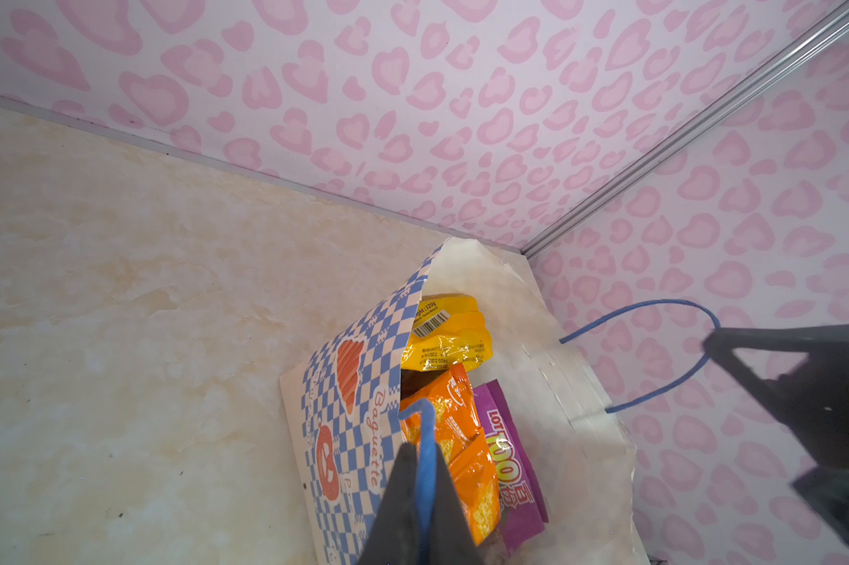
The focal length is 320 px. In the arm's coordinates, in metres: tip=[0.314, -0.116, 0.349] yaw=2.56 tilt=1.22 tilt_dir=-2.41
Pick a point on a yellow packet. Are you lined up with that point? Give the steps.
Yellow packet: at (449, 336)
Where the gripper would land if lowered vertically: (212, 527)
Offset right in the picture ~ 0.133 m
Offset up in the picture ~ 0.136 m
Picture right, in the arm's axes = (cos(yaw), sin(yaw)) = (cos(2.56), sin(2.56)) = (-0.836, 0.549)
Picture up, in the arm's axes = (-sin(yaw), cos(yaw)) = (-0.549, -0.836)
Move = offset right * picture right + offset up * picture up = 0.133 * (-0.836, 0.549) + 0.136 * (-0.549, -0.836) = (-0.186, -0.041) m
New position = tip + move = (0.314, -0.116) + (-0.186, -0.041) = (0.128, -0.157) m
Length of the move = sqrt((-0.186)**2 + (-0.041)**2) = 0.190 m
Lined up (within 0.02 m)? 0.190 >= 0.02, so no
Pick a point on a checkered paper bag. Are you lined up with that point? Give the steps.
Checkered paper bag: at (340, 390)
Where the gripper would land if lowered vertically: (212, 527)
Offset right in the picture ~ 0.035 m
Offset up in the picture ~ 0.073 m
Picture right, in the arm's axes = (cos(yaw), sin(yaw)) = (cos(2.56), sin(2.56)) = (-0.836, 0.549)
Picture up, in the arm's axes = (-sin(yaw), cos(yaw)) = (-0.549, -0.836)
Move = offset right * picture right + offset up * picture up = 0.035 * (-0.836, 0.549) + 0.073 * (-0.549, -0.836) = (-0.069, -0.042) m
New position = tip + move = (0.314, -0.116) + (-0.069, -0.042) = (0.245, -0.158) m
Length of the move = sqrt((-0.069)**2 + (-0.042)**2) = 0.081 m
Lined up (within 0.02 m)? 0.081 >= 0.02, so no
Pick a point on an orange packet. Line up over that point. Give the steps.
Orange packet: at (472, 469)
Where the gripper would land if lowered vertically: (212, 527)
Offset right in the picture ~ 0.146 m
Offset up in the picture ~ 0.029 m
Picture right, in the arm's axes = (cos(yaw), sin(yaw)) = (cos(2.56), sin(2.56)) = (-0.836, 0.549)
Picture up, in the arm's axes = (-sin(yaw), cos(yaw)) = (-0.549, -0.836)
Move = offset right * picture right + offset up * picture up = 0.146 * (-0.836, 0.549) + 0.029 * (-0.549, -0.836) = (-0.138, 0.056) m
New position = tip + move = (0.314, -0.116) + (-0.138, 0.056) = (0.176, -0.060) m
Length of the move = sqrt((-0.138)**2 + 0.056**2) = 0.149 m
Lined up already (within 0.02 m)? 0.149 >= 0.02, so no
